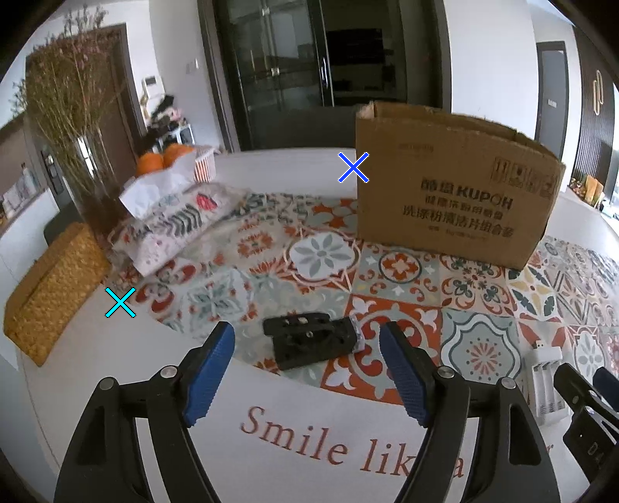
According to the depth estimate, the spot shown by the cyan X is 25.8 centimetres from the camera.
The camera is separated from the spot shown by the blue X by 48.1 centimetres.
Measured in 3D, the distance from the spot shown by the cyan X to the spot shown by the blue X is 50.2 centimetres.
